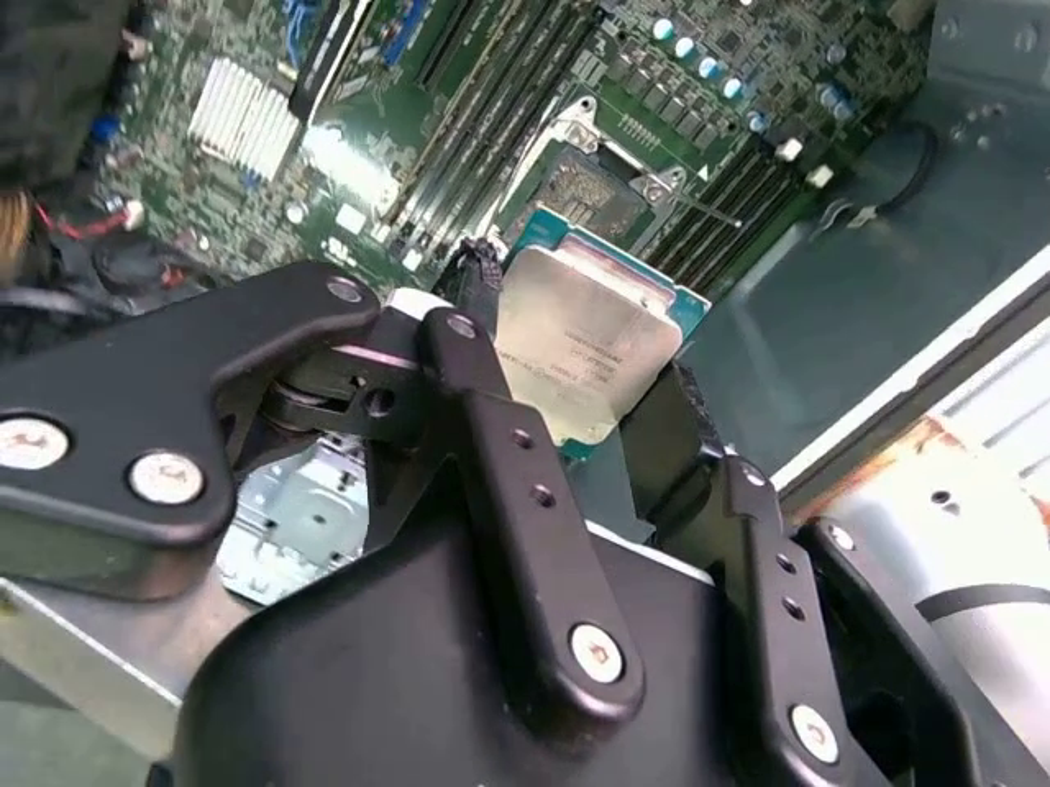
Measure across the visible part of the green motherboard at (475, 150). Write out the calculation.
True size: about 37.4 cm
Edge pixels: (109, 150), (862, 150)
Size in the image = 862 - 109 = 753 px
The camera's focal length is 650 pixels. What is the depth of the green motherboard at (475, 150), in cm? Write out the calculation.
Depth = focal length * true size / size in the image = 650 * 37.4 / 753 = 32.3 cm
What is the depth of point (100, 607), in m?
0.061
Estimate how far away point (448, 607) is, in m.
0.070
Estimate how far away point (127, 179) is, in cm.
33.6
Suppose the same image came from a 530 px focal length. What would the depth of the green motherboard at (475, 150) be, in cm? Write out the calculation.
Depth = focal length * true size / size in the image = 530 * 37.4 / 753 = 26.3 cm
